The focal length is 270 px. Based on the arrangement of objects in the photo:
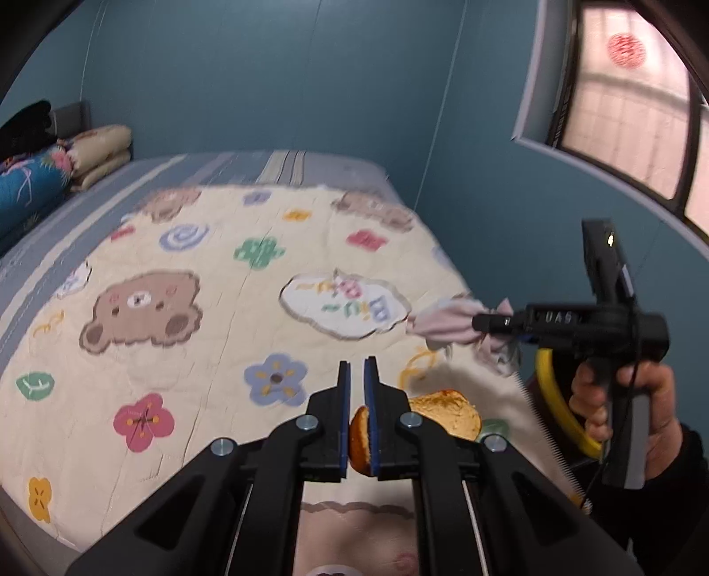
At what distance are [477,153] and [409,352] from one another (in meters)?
1.129

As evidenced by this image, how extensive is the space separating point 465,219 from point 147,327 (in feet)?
4.129

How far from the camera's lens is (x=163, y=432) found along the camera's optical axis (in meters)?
0.212

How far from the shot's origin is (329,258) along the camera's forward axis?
50.6 cm

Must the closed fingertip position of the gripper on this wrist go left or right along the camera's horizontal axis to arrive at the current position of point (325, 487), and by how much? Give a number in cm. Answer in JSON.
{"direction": "left", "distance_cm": 2.6}

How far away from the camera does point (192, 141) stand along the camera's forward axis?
4.318 ft

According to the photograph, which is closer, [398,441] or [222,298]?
[398,441]

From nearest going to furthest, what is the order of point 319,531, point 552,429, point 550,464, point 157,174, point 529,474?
point 529,474 → point 319,531 → point 550,464 → point 552,429 → point 157,174

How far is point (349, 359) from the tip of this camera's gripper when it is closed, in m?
0.215

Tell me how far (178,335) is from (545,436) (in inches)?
20.38

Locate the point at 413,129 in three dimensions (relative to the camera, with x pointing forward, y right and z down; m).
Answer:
(1.436, 0.369, -1.074)

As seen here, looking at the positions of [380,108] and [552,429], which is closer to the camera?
[552,429]

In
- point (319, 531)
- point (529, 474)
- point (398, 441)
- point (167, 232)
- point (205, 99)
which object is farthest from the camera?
point (205, 99)

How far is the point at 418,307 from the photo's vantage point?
43.2cm

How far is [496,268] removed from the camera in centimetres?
93.8

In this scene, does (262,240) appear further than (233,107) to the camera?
No

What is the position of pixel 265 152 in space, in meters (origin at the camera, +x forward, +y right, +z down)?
(1.389, -0.527, -0.887)

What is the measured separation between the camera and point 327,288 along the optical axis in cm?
43.9

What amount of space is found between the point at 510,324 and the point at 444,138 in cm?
156.5

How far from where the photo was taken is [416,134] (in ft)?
4.790

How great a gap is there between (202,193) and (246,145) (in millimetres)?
1043

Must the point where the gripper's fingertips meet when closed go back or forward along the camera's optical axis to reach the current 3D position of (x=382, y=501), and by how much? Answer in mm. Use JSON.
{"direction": "forward", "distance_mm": 72}

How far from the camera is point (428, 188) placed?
5.214ft

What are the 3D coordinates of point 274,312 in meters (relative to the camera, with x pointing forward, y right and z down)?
(0.387, -0.116, 0.016)

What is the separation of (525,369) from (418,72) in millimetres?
1668

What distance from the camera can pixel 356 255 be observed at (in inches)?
20.57

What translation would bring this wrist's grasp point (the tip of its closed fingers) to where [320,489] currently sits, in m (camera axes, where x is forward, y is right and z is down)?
(0.077, -0.031, 0.139)
